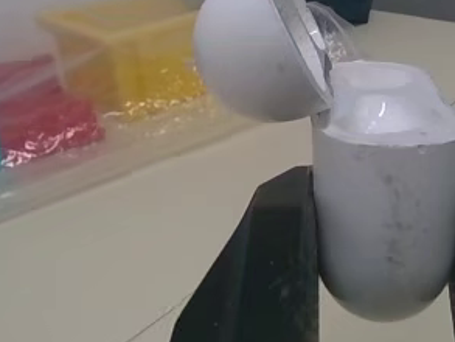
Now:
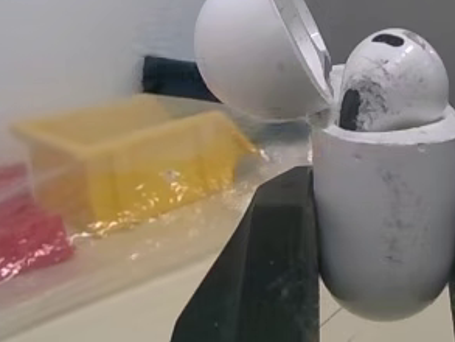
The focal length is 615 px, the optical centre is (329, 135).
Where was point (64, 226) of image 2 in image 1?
[96, 106]
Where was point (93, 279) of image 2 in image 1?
[126, 153]
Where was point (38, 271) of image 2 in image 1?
[75, 145]
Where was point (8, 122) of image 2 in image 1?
[34, 15]
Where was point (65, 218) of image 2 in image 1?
[97, 99]
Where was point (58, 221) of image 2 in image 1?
[90, 102]
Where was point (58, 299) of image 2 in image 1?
[95, 169]
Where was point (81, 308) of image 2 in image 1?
[117, 178]
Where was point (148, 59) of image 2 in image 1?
out of view
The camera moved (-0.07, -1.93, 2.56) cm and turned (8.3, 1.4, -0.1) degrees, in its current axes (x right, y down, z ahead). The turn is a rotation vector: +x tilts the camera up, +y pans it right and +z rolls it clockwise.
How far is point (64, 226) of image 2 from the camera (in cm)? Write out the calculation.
Match in image 1: (96, 106)
Lens distortion: small
With the camera's turn undone = (96, 106) rotated by (-8.3, -1.4, 0.1) degrees = (78, 195)
Shift in y = 195 - 226 = -31 px
Pixels from centre = 195 - 135 = 60 px
Depth = (focal length × move down - pixels from centre × move ahead) / shift = (615 × (-1.93) - 60 × 2.56) / (-31) = (-1186.95 - 153.6) / (-31) = -1340.55 / (-31) = 43.2 cm
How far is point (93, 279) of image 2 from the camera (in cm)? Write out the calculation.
Match in image 1: (126, 153)
Lens distortion: small
With the camera's turn undone = (126, 153) rotated by (-8.3, -1.4, 0.1) degrees = (106, 243)
Shift in y = 243 - 279 = -36 px
Pixels from centre = 243 - 135 = 108 px
Depth = (focal length × move down - pixels from centre × move ahead) / shift = (615 × (-1.93) - 108 × 2.56) / (-36) = (-1186.95 - 276.48) / (-36) = -1463.43 / (-36) = 40.7 cm
